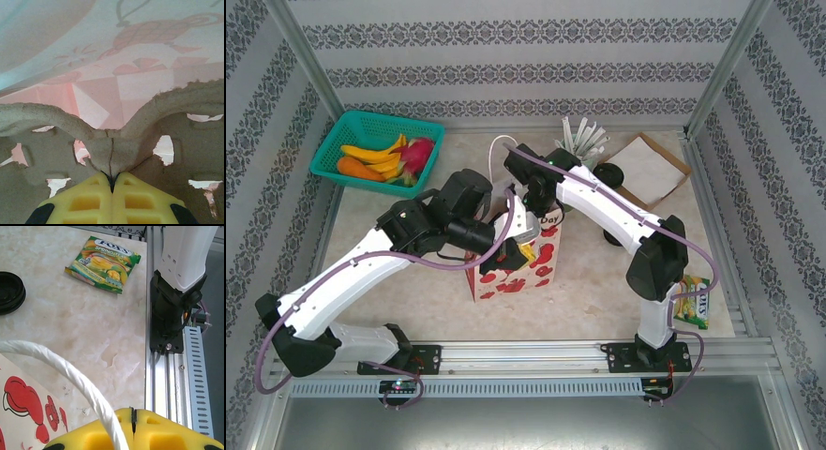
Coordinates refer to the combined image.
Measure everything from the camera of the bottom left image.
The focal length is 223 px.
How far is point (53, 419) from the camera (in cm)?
27.1
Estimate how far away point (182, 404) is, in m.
0.42
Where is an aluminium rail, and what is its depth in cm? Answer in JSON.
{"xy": [173, 383], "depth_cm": 43.4}
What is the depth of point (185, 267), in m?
0.32
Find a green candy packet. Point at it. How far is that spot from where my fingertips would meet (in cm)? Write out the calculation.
Where the fingertips would meet: pixel (134, 421), depth ≈ 9.4 cm
Green candy packet: pixel (103, 264), depth ≈ 49.8 cm
Forward = object depth - fingertip depth = 49.8 - 9.4 = 40.4 cm
Right of the fingertips ≈ -6.7 cm
Down from the fingertips ≈ -20.5 cm
Distance = √(forward² + right² + down²) = √(40.4² + (-6.7)² + (-20.5)²) = 45.8 cm
